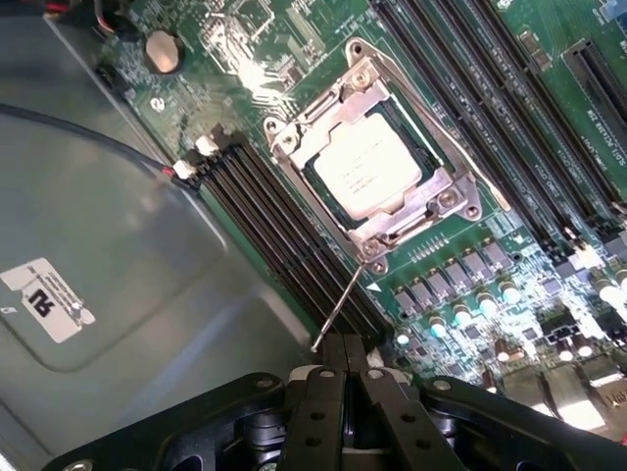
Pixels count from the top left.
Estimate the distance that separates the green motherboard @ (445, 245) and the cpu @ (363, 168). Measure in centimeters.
~5.8 cm
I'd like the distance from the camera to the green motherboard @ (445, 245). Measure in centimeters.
~19.9 cm
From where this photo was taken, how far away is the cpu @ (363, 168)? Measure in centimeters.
~18.9 cm
